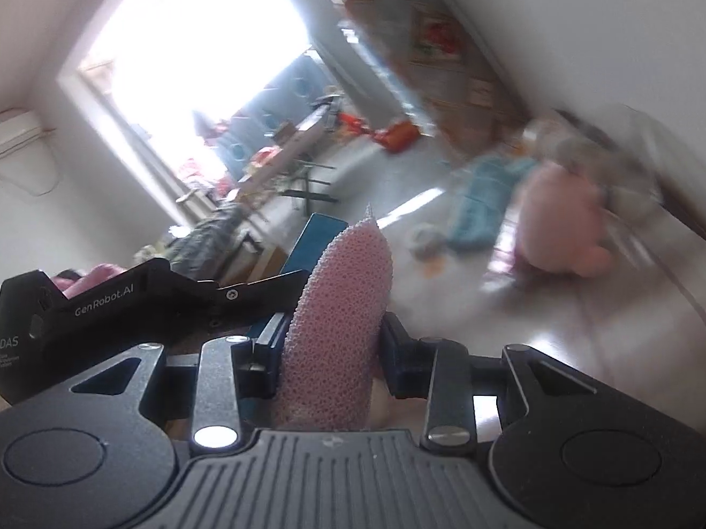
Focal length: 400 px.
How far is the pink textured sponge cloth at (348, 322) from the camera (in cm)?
12.1
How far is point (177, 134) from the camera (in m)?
3.798
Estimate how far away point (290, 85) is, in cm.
378.1
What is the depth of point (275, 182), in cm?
285.7
